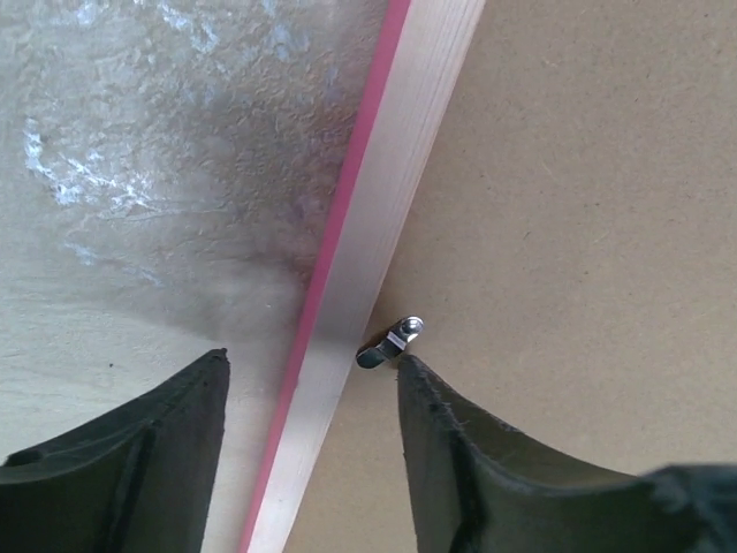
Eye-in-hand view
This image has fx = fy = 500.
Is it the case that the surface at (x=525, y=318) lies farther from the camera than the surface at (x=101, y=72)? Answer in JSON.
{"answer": true}
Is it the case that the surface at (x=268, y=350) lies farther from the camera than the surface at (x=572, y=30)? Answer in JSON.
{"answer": true}
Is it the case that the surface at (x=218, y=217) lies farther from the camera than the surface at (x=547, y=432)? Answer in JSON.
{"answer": false}
